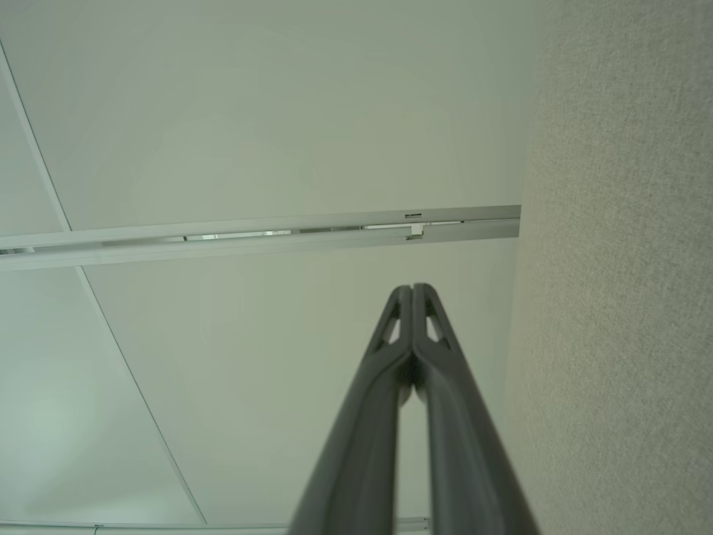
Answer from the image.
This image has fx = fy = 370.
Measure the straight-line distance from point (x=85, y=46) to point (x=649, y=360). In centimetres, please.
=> ~65.9 cm
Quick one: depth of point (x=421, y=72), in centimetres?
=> ~47.7 cm
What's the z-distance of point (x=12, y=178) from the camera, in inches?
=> ~23.0 in
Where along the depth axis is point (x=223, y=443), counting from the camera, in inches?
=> ~32.1 in
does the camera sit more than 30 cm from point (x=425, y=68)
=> Yes
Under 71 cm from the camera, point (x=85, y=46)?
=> Yes
